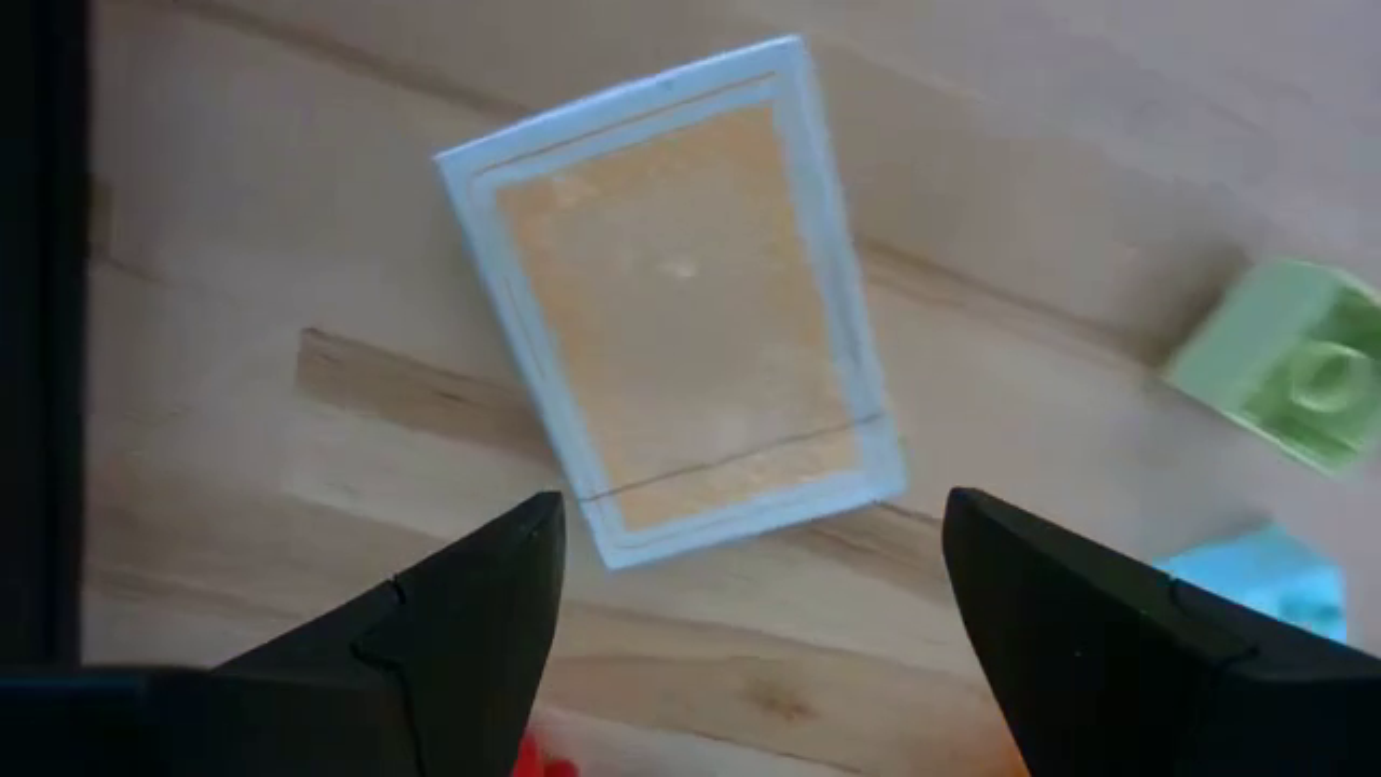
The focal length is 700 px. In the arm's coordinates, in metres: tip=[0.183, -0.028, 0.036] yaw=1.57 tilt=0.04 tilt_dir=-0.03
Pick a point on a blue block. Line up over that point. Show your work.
Blue block: pixel (1263, 570)
Spot straight below the gripper: (748, 429)
Gap right in the picture ≈ 0.120 m
Gap up in the picture ≈ -0.039 m
Picture right, in the arm's axes = (cos(yaw), sin(yaw)) = (cos(1.57), sin(1.57)) = (0.001, 1.000)
Picture up, in the arm's axes = (-sin(yaw), cos(yaw)) = (-1.000, 0.001)
Move = gap right * picture right + gap up * picture up = 0.120 * (0.001, 1.000) + (-0.039) * (-1.000, 0.001) = (0.039, 0.120) m
Goal = tip + move = (0.183, -0.028) + (0.039, 0.120) = (0.222, 0.092) m
Distance to move = sqrt(0.039^2 + 0.120^2) = 0.126 m
Lined up already (within 0.02 m)? 0.126 >= 0.02, so no
